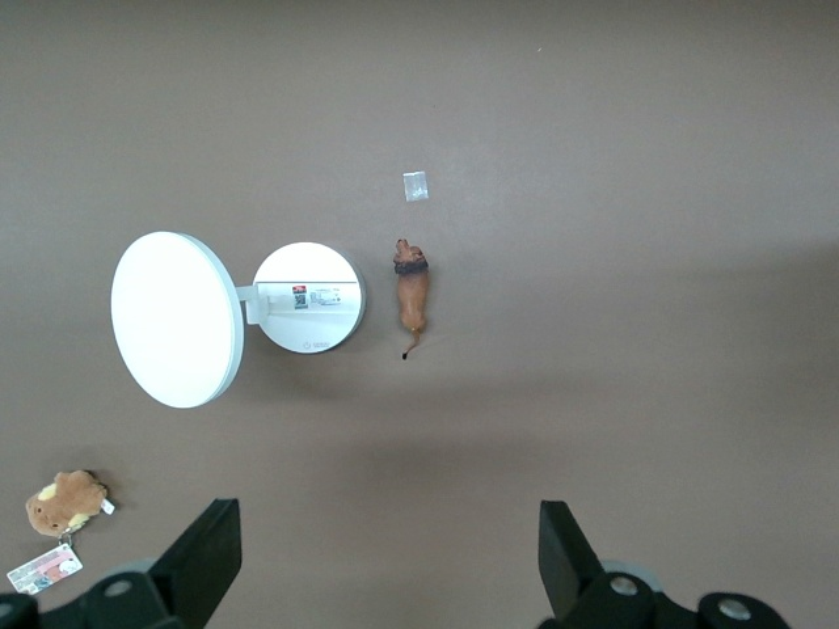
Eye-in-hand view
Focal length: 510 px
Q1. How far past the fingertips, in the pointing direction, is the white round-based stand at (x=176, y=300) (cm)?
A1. 16.8

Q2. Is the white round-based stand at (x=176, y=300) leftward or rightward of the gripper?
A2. left

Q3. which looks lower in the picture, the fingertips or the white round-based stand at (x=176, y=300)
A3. the fingertips

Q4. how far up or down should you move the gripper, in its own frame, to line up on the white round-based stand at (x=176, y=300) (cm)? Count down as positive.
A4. -6.0

